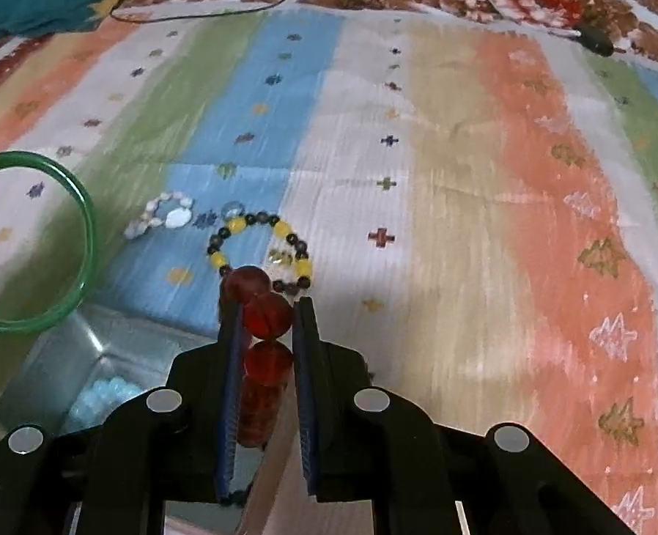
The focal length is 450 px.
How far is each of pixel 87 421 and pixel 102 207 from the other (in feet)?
0.662

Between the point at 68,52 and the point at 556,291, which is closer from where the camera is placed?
the point at 556,291

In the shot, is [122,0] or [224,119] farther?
[122,0]

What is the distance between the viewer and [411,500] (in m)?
0.057

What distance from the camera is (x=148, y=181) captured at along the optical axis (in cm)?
38.3

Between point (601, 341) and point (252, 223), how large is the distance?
28.5 centimetres

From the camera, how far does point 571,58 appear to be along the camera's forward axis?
557 mm

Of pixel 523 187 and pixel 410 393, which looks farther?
pixel 523 187

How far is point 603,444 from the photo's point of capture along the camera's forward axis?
237 millimetres

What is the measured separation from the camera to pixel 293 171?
389 mm

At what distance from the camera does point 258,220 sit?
352mm

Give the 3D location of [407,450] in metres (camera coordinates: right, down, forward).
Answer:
(0.013, 0.029, 0.067)

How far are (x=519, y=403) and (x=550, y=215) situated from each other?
0.570 feet

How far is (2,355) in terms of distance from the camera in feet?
0.846

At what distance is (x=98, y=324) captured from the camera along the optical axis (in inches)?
9.16

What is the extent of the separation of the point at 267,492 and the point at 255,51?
1.730ft

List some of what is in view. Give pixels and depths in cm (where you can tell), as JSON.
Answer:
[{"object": "red bead bracelet", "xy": [266, 316]}, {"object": "pale shell bracelet", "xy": [160, 218]}, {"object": "black-and-yellow bead bracelet", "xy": [259, 243]}, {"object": "open metal box", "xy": [101, 353], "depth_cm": 25.4}]

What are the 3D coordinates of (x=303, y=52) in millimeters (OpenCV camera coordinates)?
(-28, -277, 536)
